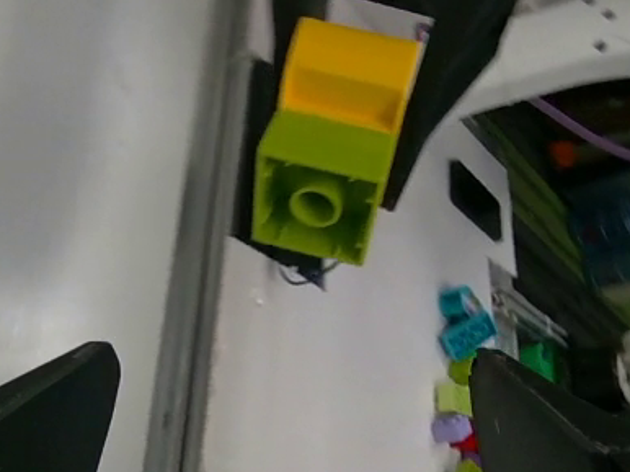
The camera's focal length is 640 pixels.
the lime green brick at [323, 169] lateral position vs fingertips:
0.9 cm to the right
